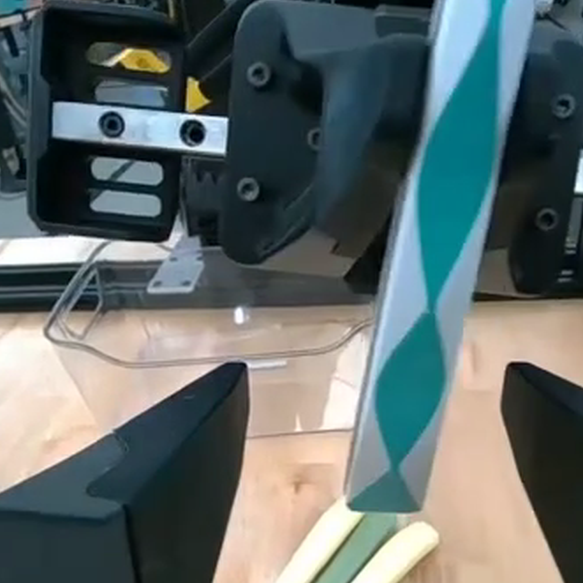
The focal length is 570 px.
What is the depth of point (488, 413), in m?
0.440
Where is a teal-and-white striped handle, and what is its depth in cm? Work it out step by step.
Pixel: (428, 277)
Endpoints: (389, 231), (480, 250)
Span in the image = sqrt((480 - 389)^2 + (250 - 231)^2) = 93 px
True span: about 1.3 cm
Depth = focal length * true span / span in the image = 570 * 1.3 / 93 = 8.0 cm
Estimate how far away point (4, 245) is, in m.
0.789
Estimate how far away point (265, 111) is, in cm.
12.4
